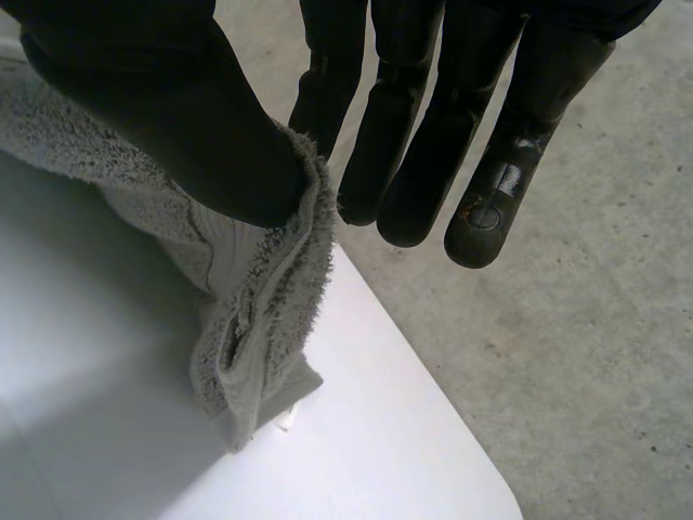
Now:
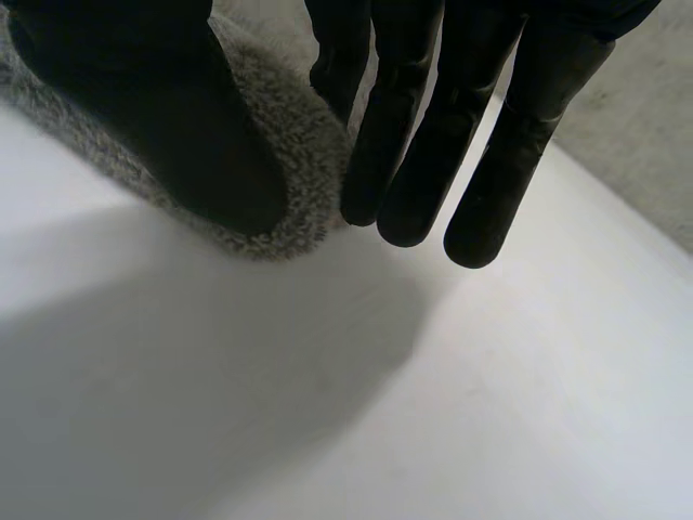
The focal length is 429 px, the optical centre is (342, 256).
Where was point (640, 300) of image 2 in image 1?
[373, 438]
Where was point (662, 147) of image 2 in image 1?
[433, 303]
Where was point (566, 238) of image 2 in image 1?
[329, 381]
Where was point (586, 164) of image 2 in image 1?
[383, 301]
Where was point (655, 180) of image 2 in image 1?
[427, 326]
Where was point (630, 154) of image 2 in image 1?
[413, 302]
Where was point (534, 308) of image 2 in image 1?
[269, 452]
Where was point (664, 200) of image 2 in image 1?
[430, 343]
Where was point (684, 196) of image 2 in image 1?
[443, 344]
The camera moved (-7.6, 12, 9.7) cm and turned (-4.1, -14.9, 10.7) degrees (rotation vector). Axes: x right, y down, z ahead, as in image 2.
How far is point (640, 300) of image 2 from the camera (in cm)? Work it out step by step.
Match in image 1: (373, 438)
Lens distortion: small
Without the rotation = (373, 438) rotated by (4.1, 14.9, -10.7) degrees = (519, 393)
Shift in x = 519 − 640 = -121 px
Pixels from centre = 519 − 342 = 177 px
Depth = (focal length × move right − pixels from centre × move ahead) ÷ shift = (429 × (-7.6) − 177 × 9.7) ÷ (-121) = (-3260.4 − 1716.9) ÷ (-121) = -4977.3 ÷ (-121) = 41.1 cm
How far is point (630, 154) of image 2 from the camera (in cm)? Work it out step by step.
Match in image 1: (413, 302)
Lens distortion: small
Without the rotation = (413, 302) rotated by (4.1, 14.9, -10.7) degrees = (540, 248)
Shift in y = 248 − 154 = 94 px
Pixels from centre = 248 − 256 = -8 px
Depth = (focal length × move down − pixels from centre × move ahead) ÷ shift = (429 × 12 − (-8) × 9.7) ÷ 94 = (5148 − (-77.6)) ÷ 94 = 5225.6 ÷ 94 = 55.6 cm
